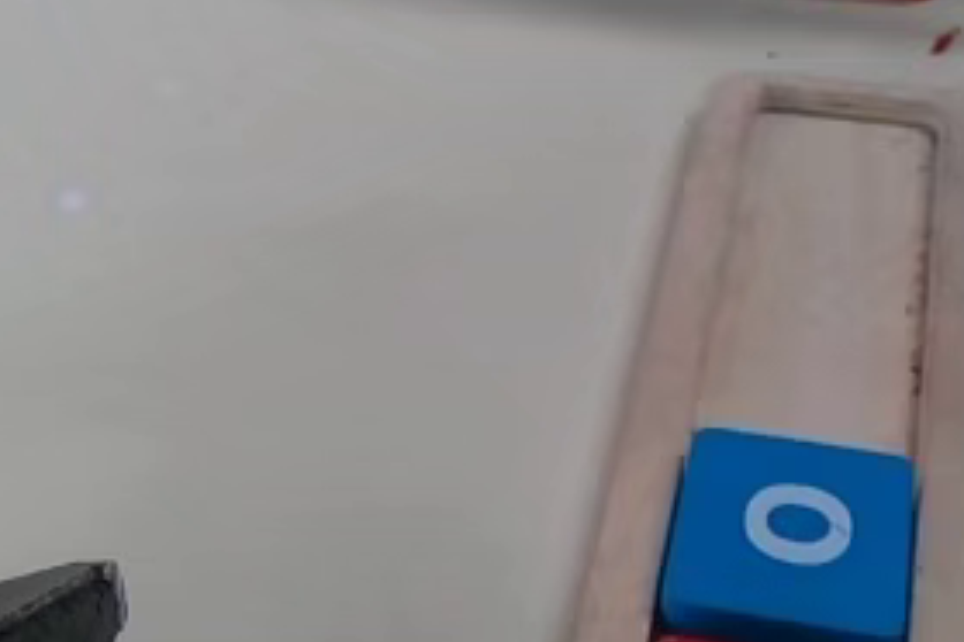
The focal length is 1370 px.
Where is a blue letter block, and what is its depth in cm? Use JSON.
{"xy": [789, 553], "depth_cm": 17.9}
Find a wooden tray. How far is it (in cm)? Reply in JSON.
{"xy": [858, 284], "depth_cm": 22.0}
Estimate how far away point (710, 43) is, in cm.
26.5
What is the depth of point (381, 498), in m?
0.199
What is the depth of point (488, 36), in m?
0.269
